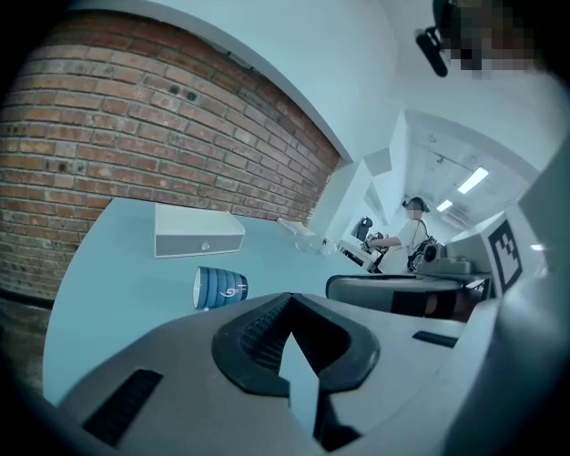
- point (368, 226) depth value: 222.9 centimetres
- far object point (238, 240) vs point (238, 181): Point (238, 181)
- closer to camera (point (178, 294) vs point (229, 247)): Point (178, 294)
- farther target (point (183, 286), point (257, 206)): Point (257, 206)
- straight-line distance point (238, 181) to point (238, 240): 36.1 centimetres
